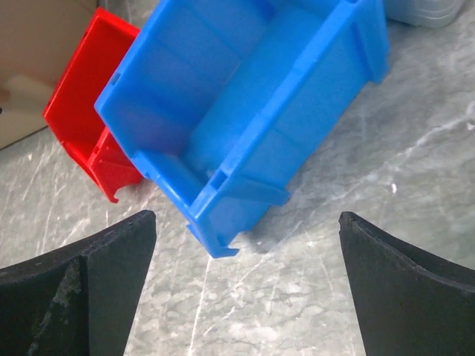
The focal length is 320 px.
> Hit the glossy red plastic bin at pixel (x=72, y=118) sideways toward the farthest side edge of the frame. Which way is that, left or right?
right
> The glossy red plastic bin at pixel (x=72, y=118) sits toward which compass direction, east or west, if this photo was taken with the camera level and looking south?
east
